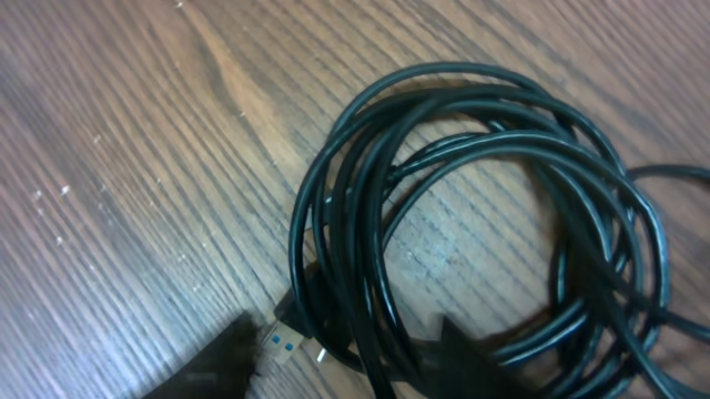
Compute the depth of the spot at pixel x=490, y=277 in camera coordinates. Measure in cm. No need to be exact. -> The spot at pixel x=490, y=277 sits about 14 cm away.
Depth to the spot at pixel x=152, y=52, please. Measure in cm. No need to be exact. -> Somewhere near 15 cm.
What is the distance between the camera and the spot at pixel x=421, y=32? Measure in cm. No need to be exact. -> The camera is 15 cm from the spot at pixel x=421, y=32.
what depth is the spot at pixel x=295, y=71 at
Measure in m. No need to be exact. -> Estimated at 0.15 m.
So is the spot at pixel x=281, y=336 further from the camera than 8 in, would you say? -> no
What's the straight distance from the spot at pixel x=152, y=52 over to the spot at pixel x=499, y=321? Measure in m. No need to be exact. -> Straight line: 0.18 m.
